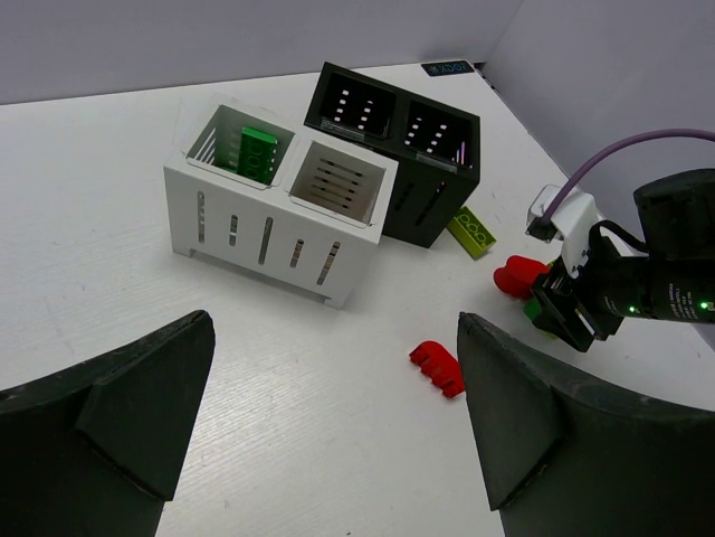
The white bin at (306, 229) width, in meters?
I'd estimate 0.185 m.

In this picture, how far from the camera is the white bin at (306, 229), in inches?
I'd estimate 15.0 in.

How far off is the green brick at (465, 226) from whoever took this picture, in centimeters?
Around 56.9 cm.

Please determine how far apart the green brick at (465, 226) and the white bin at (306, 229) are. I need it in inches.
Best guess: 10.5 in.

